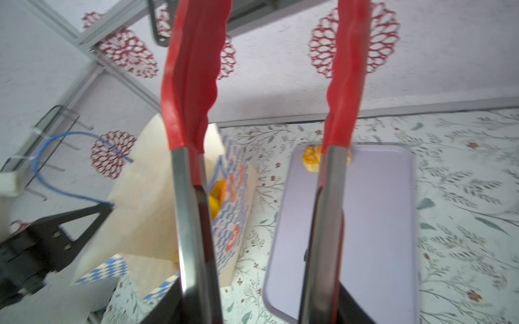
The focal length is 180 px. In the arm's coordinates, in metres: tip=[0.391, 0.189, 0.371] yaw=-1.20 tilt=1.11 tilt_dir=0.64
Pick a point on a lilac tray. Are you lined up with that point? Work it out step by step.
Lilac tray: pixel (373, 224)
Going straight down, the gripper lands at: (255, 260)
Offset right in the picture: about 0.086 m
Offset up in the picture: about 0.083 m
Picture right, in the arm's axes = (cos(yaw), sin(yaw)) = (cos(-1.20), sin(-1.20)) = (0.362, -0.932)
Picture up, in the arm's axes = (-sin(yaw), cos(yaw)) = (0.932, 0.362)
Move = offset right * picture right + offset up * picture up = 0.086 * (0.362, -0.932) + 0.083 * (0.932, 0.362) = (0.108, -0.050) m
New position = tip + move = (0.391, 0.189) + (0.108, -0.050) = (0.499, 0.139) m
Length of the move = sqrt(0.108^2 + (-0.050)^2) = 0.119 m
Lined up (within 0.02 m)? 0.119 >= 0.02, so no
